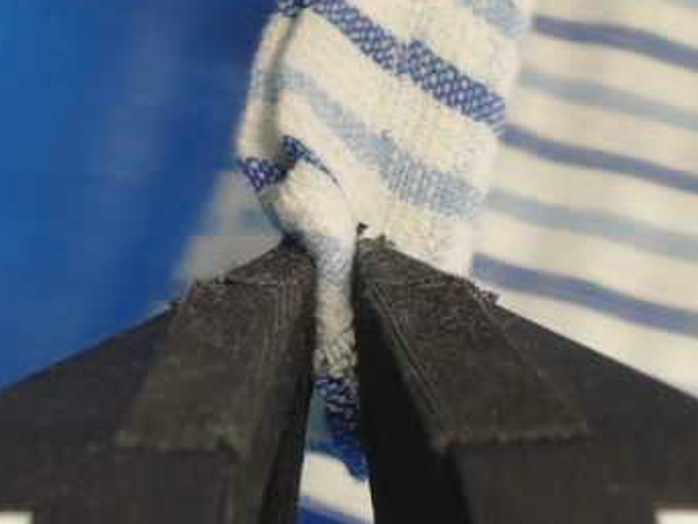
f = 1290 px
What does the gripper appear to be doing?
Picking up or handling cloth

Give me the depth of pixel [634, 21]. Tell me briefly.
The camera sees pixel [634, 21] at a depth of 10.3 in.

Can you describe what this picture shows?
Two black gripper fingers hold a fold of blue and white striped cloth, with a blue area on the left.

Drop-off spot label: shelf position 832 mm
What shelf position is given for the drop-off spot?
832 mm

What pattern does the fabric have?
It has dark and light blue stripes on an off-white background.

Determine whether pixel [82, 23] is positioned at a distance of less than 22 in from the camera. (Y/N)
Y

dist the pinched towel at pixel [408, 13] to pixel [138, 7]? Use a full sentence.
The Euclidean distance from the pinched towel at pixel [408, 13] to pixel [138, 7] measures 4.2 in.

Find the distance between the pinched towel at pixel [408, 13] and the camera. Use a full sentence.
Seen from the camera, the pinched towel at pixel [408, 13] lies at a depth of 7.0 in.

